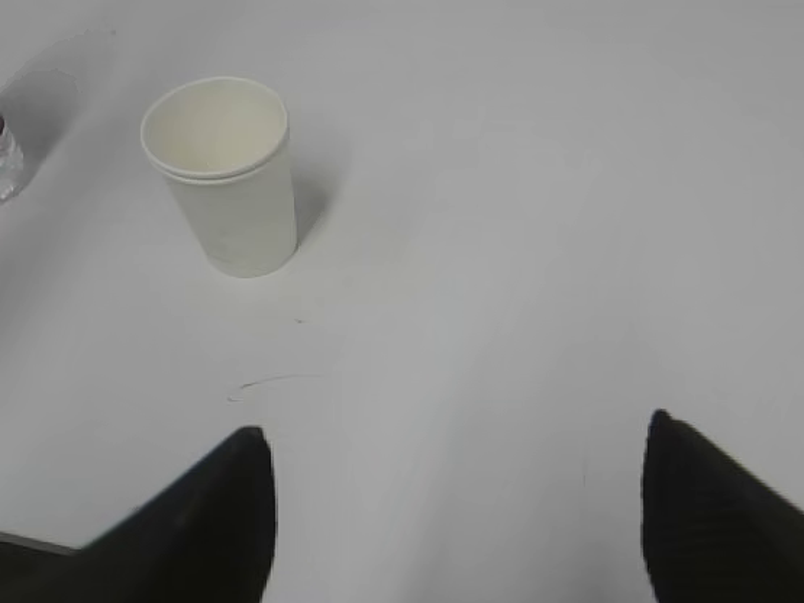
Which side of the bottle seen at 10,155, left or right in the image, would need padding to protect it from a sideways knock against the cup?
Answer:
Right
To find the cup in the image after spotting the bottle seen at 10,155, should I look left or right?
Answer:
Right
